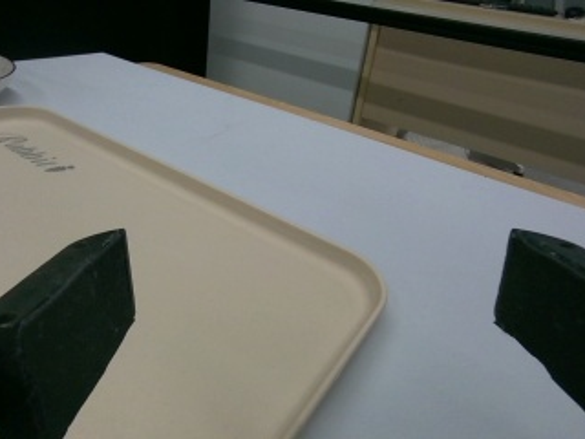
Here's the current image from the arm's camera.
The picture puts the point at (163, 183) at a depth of 28.9 centimetres.
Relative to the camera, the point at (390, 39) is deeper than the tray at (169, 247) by 110.1 centimetres.
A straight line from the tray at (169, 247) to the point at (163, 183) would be 7.7 centimetres long.
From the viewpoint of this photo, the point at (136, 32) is 117.0 centimetres away.
